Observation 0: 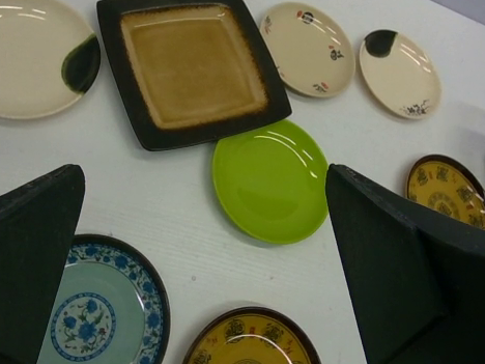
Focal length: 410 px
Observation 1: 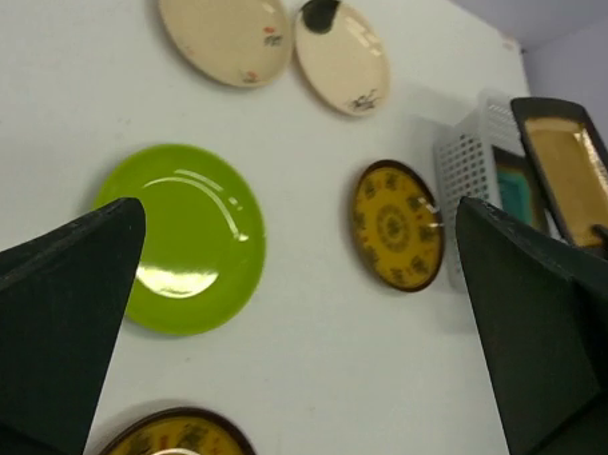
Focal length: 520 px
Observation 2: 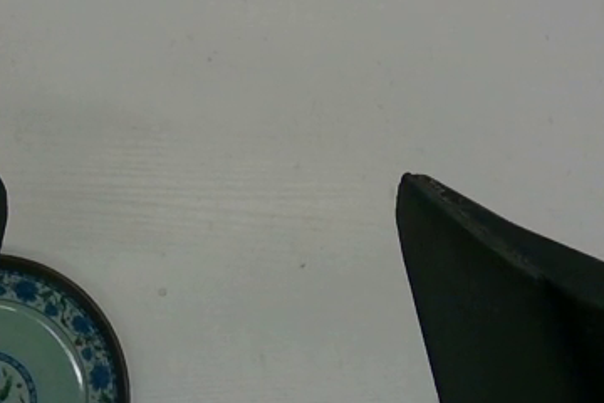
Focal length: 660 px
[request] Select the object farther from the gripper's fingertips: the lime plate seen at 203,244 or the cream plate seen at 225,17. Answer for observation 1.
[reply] cream plate
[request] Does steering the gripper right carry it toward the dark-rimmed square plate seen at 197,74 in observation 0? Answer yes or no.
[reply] No.
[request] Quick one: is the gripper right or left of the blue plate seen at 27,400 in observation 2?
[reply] right
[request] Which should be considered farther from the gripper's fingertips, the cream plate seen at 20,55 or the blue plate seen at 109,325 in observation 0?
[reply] cream plate
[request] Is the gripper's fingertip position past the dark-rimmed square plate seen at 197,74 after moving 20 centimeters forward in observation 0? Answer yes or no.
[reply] No.
